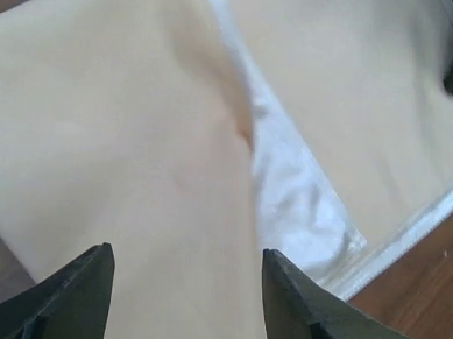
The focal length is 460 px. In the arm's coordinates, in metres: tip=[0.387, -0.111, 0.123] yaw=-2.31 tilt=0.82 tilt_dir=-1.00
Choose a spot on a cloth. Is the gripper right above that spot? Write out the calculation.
Cloth: at (220, 94)
Going straight down, the gripper lands at: (142, 215)
Gap right in the picture ~ 0.045 m
Gap up in the picture ~ 0.068 m
Picture right, in the arm's axes = (cos(yaw), sin(yaw)) = (cos(-2.31), sin(-2.31)) = (-0.674, -0.739)
Picture up, in the arm's axes = (-sin(yaw), cos(yaw)) = (0.739, -0.674)
Move = gap right * picture right + gap up * picture up = 0.045 * (-0.674, -0.739) + 0.068 * (0.739, -0.674) = (0.020, -0.079) m
Goal = tip + move = (0.387, -0.111) + (0.020, -0.079) = (0.407, -0.190) m
Distance to move = sqrt(0.020**2 + (-0.079)**2) = 0.081 m
Lined up (within 0.02 m)? 0.081 >= 0.02, so no
